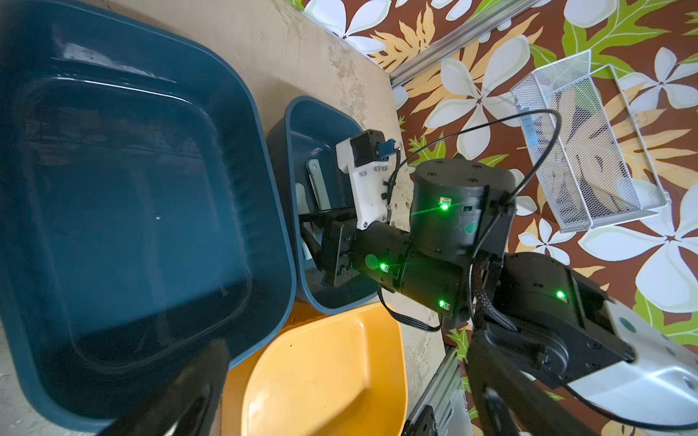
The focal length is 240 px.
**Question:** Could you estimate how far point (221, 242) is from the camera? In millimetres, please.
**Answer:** The camera is 250 millimetres from point (221, 242).

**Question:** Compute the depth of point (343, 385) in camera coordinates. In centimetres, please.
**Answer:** About 34.1 centimetres.

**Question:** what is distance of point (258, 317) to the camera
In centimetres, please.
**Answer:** Point (258, 317) sits about 23.1 centimetres away.

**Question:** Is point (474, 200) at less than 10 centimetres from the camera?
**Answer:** no

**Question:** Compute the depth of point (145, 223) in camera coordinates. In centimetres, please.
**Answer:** Its depth is about 20.6 centimetres.

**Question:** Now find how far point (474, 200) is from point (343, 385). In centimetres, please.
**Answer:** About 30.6 centimetres.

